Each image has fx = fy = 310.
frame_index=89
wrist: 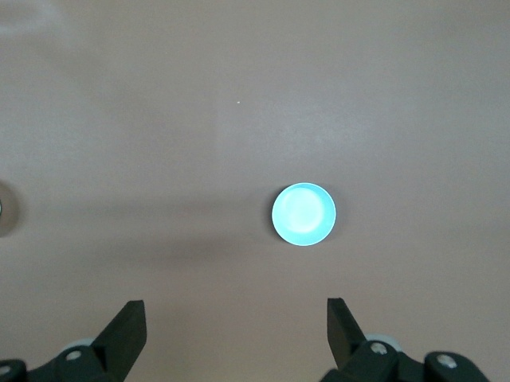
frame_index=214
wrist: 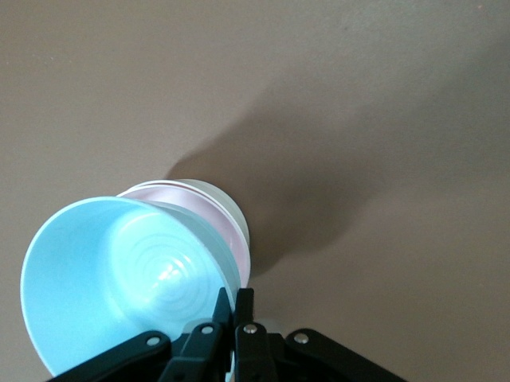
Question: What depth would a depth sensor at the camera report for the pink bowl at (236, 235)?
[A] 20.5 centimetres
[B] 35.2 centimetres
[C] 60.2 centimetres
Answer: [A]

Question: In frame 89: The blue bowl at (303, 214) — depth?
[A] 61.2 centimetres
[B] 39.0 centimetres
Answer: [A]

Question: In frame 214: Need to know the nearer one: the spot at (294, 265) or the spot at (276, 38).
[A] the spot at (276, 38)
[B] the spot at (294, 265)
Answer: [A]

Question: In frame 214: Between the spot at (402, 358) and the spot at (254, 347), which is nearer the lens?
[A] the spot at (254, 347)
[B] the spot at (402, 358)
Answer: [A]

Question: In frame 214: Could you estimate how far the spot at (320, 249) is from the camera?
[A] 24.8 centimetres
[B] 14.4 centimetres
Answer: [A]

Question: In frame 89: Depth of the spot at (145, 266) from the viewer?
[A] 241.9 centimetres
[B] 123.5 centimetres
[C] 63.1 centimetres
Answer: [C]

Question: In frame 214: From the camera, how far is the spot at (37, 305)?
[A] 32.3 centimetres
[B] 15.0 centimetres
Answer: [B]

